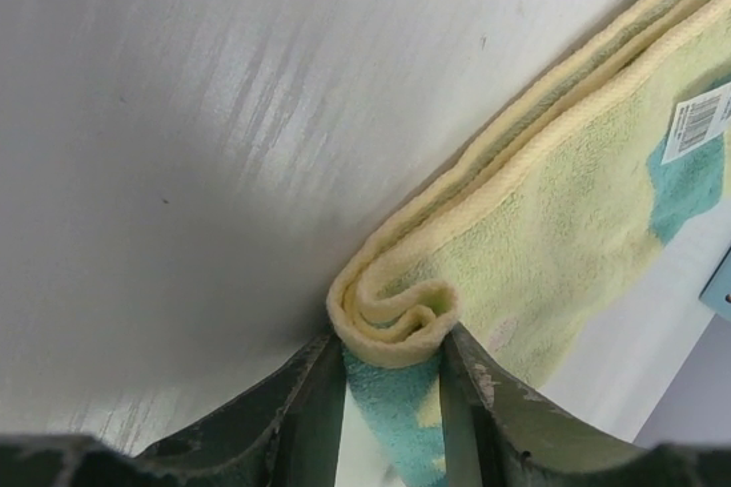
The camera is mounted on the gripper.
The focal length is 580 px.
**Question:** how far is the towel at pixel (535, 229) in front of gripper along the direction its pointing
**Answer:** It's 38 millimetres.

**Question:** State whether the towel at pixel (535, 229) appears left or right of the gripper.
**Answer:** Right!

